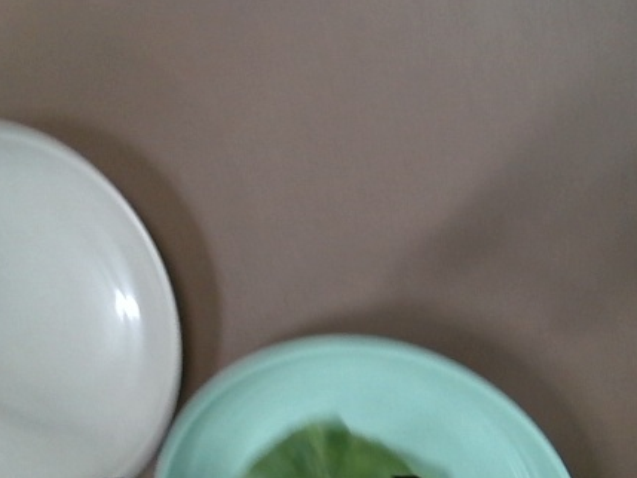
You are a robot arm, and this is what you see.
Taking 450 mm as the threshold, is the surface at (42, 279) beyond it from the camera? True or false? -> false
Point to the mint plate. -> (481, 425)
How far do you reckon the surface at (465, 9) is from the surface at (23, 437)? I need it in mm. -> 299 mm
